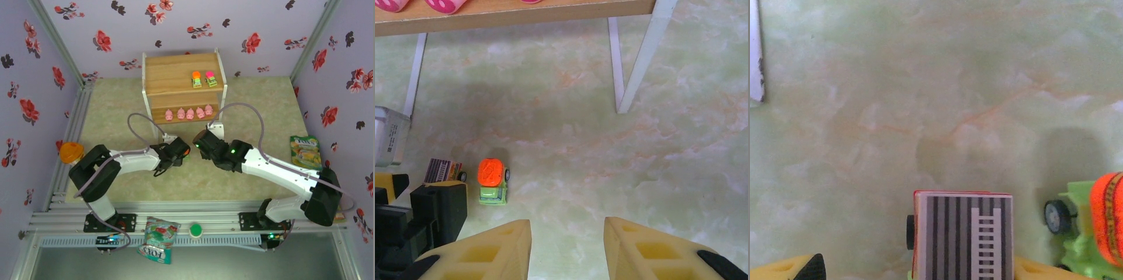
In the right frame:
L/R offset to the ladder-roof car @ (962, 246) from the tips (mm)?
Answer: right by 15
